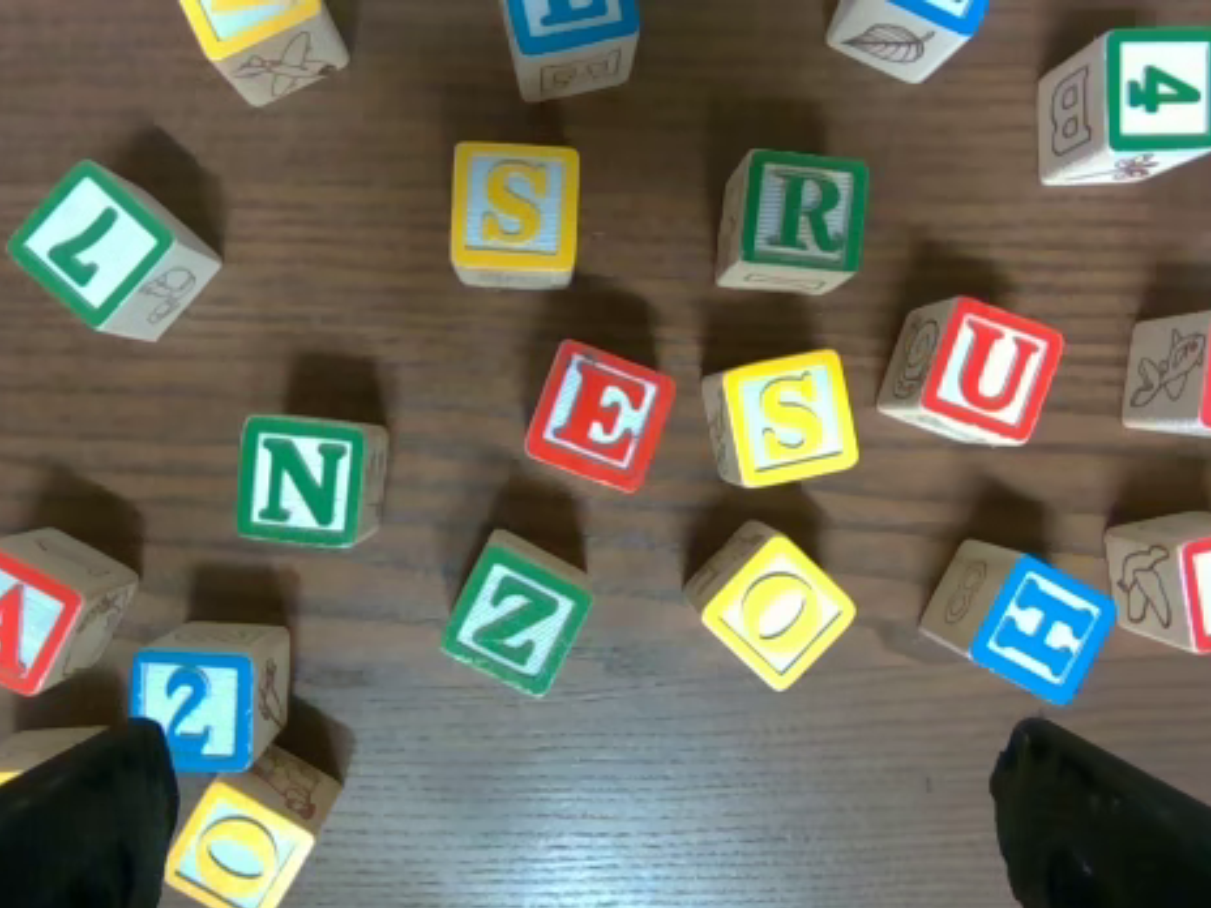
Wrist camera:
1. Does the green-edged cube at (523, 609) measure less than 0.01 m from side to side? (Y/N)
N
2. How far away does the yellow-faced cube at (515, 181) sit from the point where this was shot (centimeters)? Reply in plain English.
From the lens, the yellow-faced cube at (515, 181) is about 20.3 cm away.
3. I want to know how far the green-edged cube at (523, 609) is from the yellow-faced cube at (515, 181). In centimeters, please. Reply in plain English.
The distance of the green-edged cube at (523, 609) from the yellow-faced cube at (515, 181) is about 10.4 cm.
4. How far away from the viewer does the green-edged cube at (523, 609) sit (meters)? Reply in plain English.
The estimated depth of the green-edged cube at (523, 609) from the camera is 0.209 m.
